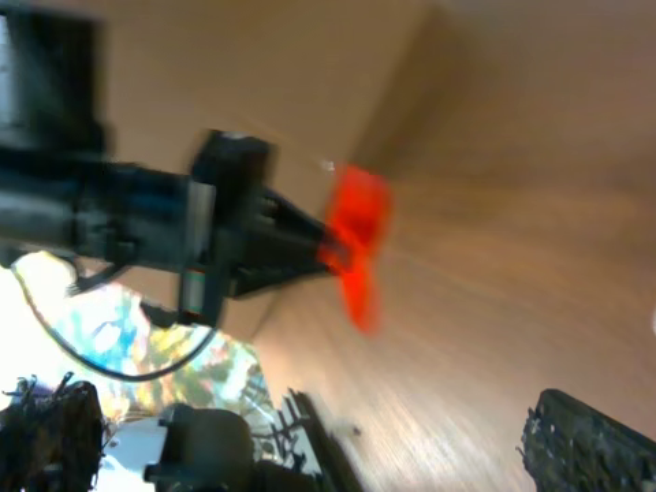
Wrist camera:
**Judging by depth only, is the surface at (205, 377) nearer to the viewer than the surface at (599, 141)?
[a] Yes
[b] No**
b

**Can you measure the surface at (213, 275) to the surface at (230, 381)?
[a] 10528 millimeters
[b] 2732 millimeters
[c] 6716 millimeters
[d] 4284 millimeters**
b

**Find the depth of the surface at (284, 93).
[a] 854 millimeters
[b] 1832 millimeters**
a

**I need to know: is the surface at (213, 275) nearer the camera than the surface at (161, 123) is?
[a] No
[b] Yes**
b

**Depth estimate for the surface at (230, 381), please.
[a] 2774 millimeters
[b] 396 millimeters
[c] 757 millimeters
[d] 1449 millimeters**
a

